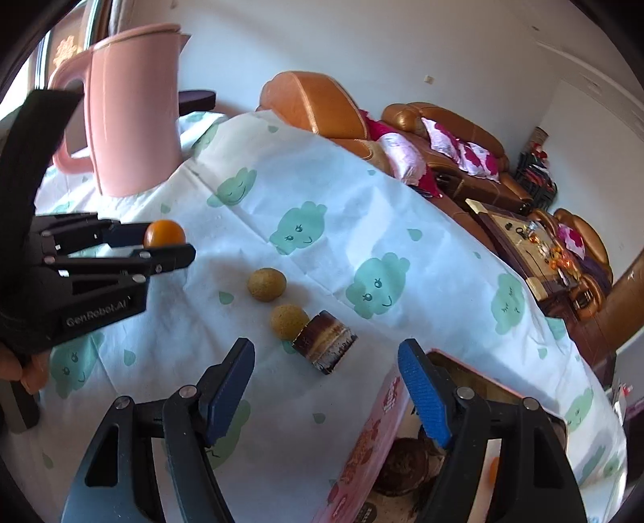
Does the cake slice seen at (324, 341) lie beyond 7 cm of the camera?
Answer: yes
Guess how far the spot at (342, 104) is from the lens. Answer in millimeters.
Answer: The range from the camera to the spot at (342, 104) is 924 mm.
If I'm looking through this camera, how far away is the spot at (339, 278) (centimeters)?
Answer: The z-distance from the camera to the spot at (339, 278) is 21.5 cm.
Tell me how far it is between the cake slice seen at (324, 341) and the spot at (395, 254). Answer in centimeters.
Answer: The segment joining the cake slice seen at (324, 341) and the spot at (395, 254) has a length of 10.6 cm.
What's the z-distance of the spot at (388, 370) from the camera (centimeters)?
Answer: The estimated depth of the spot at (388, 370) from the camera is 17.5 cm.
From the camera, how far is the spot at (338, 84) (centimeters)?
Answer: The range from the camera to the spot at (338, 84) is 97.5 cm.
